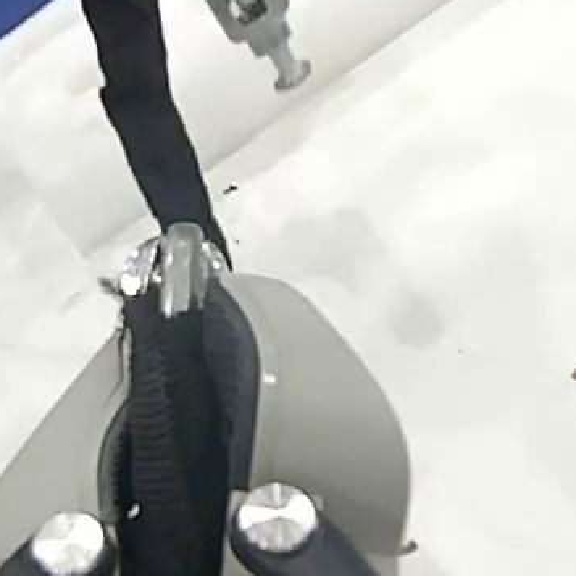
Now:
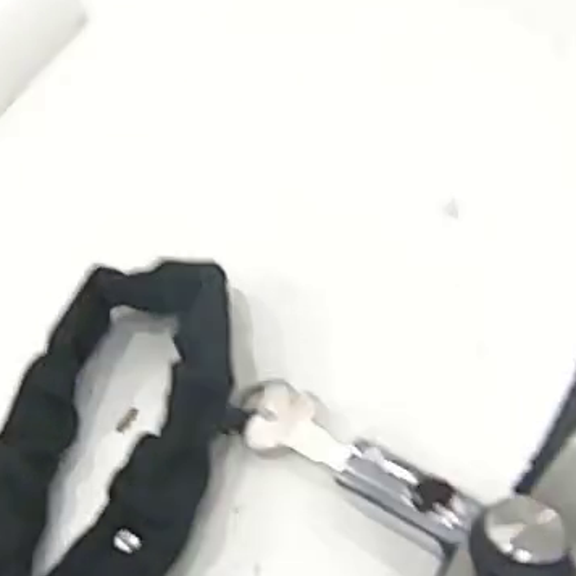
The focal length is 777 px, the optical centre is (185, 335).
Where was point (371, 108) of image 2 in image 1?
out of view
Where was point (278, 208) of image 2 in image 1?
out of view
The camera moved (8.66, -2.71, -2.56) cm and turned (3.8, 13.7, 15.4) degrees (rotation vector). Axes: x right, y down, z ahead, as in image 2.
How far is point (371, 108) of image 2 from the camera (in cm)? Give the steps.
In image 1: out of view, so can't triangulate
Depth by eye ≈ 30.8 cm
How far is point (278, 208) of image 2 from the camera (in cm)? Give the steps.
In image 1: out of view, so can't triangulate
Depth by eye ≈ 30.2 cm
